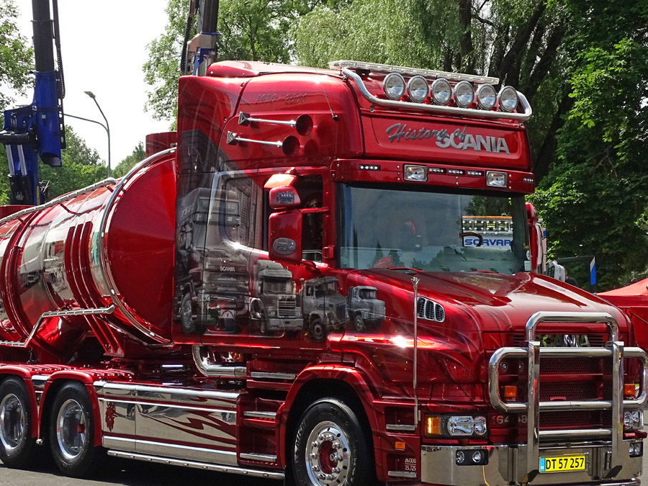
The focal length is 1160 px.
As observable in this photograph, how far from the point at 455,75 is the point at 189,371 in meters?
4.02

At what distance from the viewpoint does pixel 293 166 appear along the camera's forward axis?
32.7ft

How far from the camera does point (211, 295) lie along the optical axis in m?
10.7

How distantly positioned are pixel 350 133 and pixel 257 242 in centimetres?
133

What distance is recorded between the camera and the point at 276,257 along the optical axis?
9.50m

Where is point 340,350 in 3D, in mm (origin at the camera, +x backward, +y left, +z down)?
(-9340, -131, 868)

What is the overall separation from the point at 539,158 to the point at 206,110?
1109 inches

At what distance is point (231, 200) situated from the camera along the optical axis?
34.7ft

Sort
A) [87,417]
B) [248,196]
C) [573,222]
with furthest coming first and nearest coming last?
[573,222]
[87,417]
[248,196]

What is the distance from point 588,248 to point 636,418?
2370cm

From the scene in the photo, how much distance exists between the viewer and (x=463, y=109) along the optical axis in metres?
10.3

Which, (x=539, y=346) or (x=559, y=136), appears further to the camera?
(x=559, y=136)

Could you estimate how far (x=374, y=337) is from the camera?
29.8 ft

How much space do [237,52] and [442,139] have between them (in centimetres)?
4950

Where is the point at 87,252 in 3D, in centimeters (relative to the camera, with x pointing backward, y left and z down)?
(-1260, 258, 10)

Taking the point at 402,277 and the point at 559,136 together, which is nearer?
the point at 402,277

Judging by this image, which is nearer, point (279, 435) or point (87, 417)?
point (279, 435)

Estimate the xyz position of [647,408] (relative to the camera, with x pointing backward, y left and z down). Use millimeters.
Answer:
(-23313, -6531, 3342)

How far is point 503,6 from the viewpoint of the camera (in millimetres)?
34639

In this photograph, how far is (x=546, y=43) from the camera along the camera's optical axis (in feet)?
119

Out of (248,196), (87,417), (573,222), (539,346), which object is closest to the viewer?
(539,346)

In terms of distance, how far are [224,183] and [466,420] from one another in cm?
347

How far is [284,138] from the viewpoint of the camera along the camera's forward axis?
10131 mm
